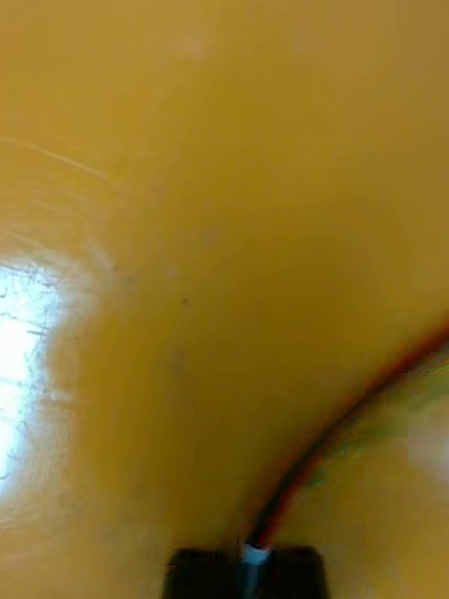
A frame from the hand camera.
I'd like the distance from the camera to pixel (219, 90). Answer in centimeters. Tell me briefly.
The estimated depth of pixel (219, 90) from the camera is 7 centimeters.

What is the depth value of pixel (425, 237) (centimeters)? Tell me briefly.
The distance from the camera to pixel (425, 237) is 8 centimeters.

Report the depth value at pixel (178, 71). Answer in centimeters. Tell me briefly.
In camera coordinates, pixel (178, 71) has a depth of 7 centimeters.

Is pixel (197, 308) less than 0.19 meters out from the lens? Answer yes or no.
yes

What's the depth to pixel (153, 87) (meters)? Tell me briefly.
Measured from the camera, pixel (153, 87) is 0.07 meters away.

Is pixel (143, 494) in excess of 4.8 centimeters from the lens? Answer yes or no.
yes

